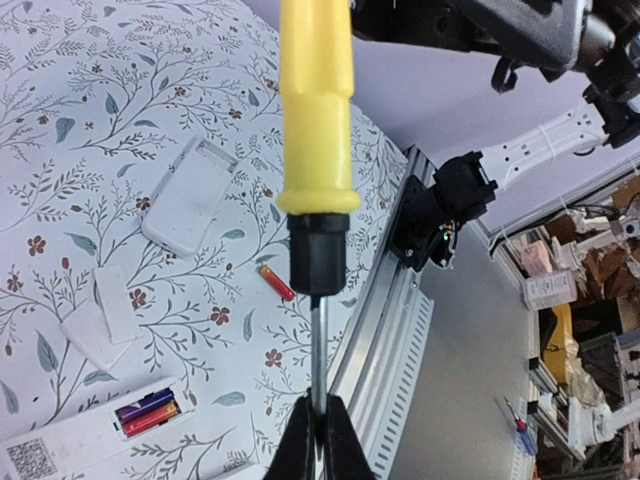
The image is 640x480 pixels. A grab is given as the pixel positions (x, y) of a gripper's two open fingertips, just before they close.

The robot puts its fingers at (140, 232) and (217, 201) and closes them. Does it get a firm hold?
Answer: No

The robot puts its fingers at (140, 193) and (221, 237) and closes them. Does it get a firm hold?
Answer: Yes

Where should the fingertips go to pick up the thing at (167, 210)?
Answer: [[161, 174], [225, 213]]

